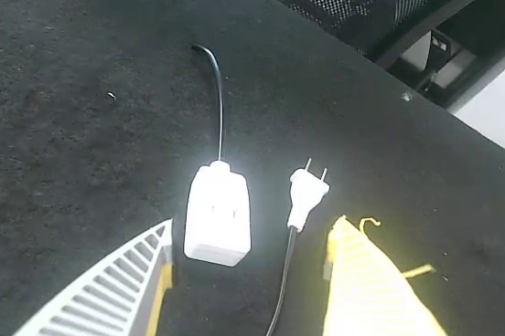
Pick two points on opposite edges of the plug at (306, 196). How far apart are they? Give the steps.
Actual span ~ 1.9 cm
Endpoints: (291, 186), (317, 204)
Span in the image = sqrt((317 - 291)**2 + (204 - 186)**2) = 32 px
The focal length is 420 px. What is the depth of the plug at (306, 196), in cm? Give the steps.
Distance from the camera = focal length * actual span / span in the image = 420 * 1.9 / 32 = 24.9 cm
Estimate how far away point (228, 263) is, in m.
0.21
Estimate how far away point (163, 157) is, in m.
0.25
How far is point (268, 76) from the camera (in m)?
0.34
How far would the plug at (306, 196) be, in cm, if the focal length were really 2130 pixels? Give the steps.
Distance from the camera = focal length * actual span / span in the image = 2130 * 1.9 / 32 = 126.5 cm
